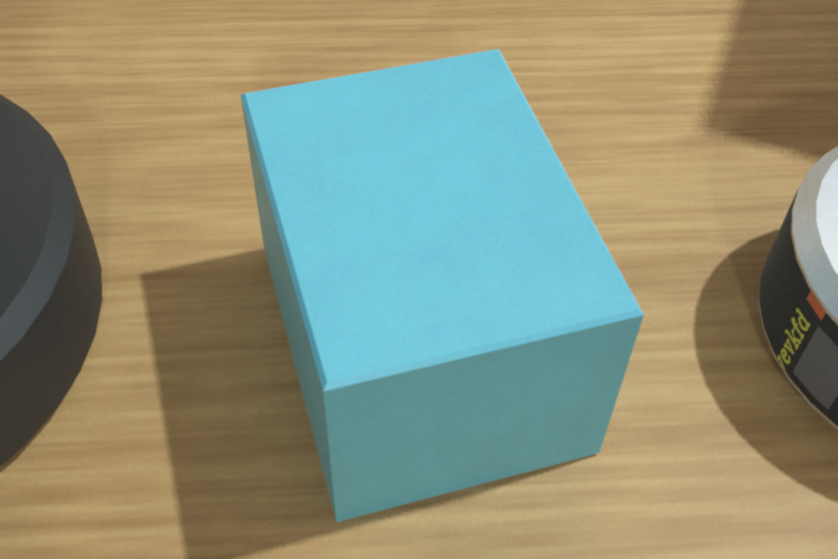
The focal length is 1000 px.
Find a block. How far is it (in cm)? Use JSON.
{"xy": [435, 279], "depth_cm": 18.6}
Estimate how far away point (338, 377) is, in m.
0.172
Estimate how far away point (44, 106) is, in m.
0.291
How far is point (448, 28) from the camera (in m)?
0.318
